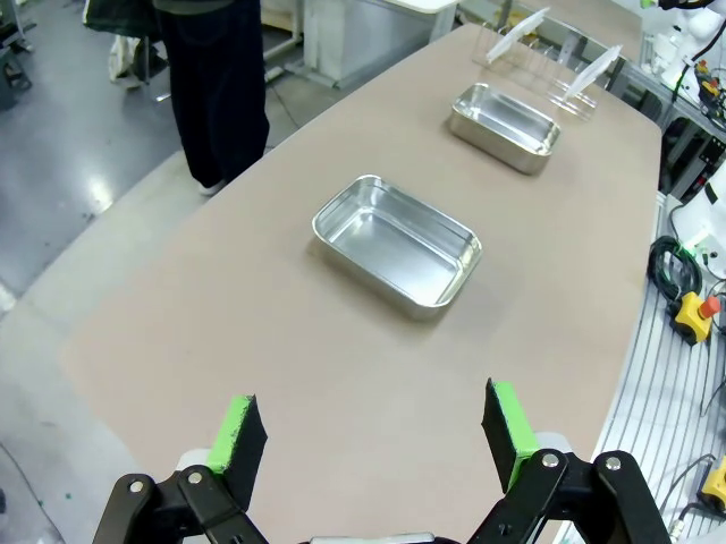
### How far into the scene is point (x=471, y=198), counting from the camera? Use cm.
59.0 cm.

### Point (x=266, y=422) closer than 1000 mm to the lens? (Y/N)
Y.

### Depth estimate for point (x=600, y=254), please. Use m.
0.566 m.

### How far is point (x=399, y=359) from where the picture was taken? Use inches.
17.7 in.

